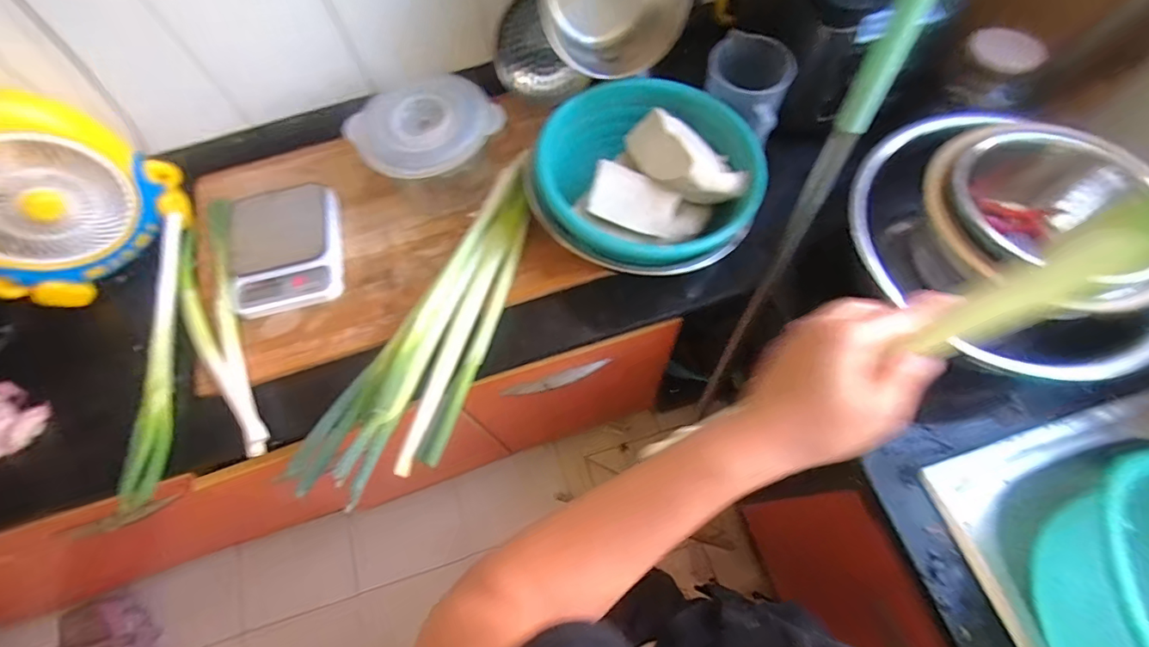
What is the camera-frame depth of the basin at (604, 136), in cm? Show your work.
Opposite edges: (528, 176), (769, 176)
Physical span across the line of sight ≈ 32.0 cm
Span in the image = 769 - 528 = 241 px
Focal length ≈ 490 px
Depth = focal length * physical span / span in the image = 490 * 32.0 / 241 = 65.1 cm
